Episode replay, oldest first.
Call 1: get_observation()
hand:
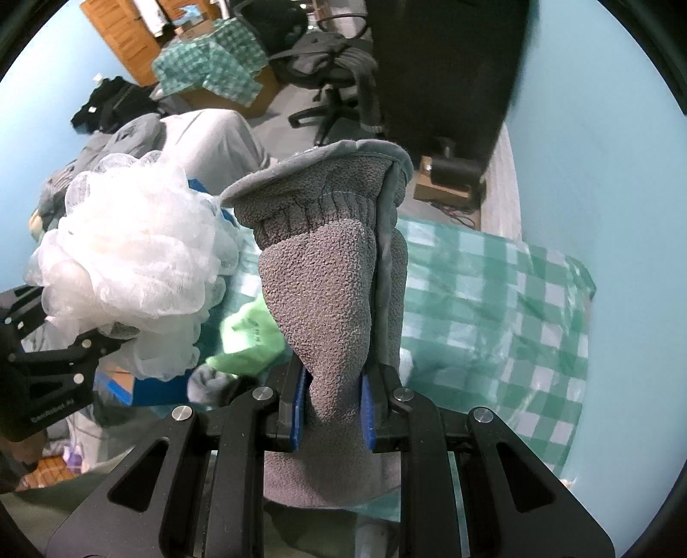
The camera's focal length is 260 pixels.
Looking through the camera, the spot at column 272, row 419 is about 0.073 m away.
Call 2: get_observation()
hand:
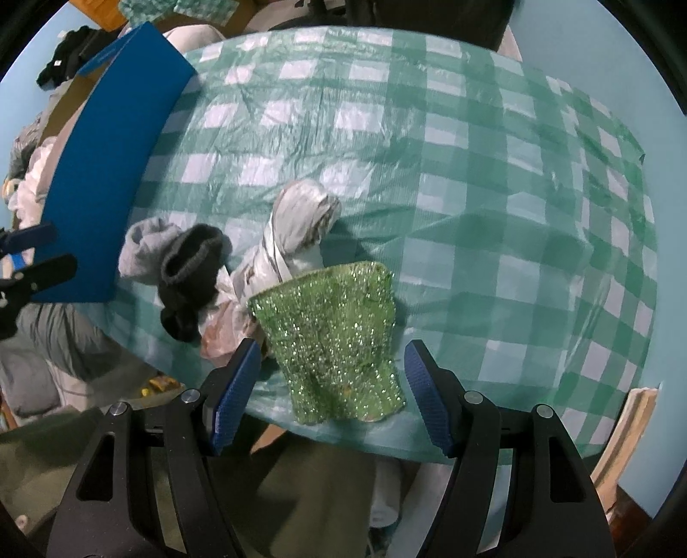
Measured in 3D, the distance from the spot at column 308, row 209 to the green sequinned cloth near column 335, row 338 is 0.073 m.
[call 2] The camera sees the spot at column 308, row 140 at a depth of 0.189 m.
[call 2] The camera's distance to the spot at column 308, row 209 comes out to 0.134 m.
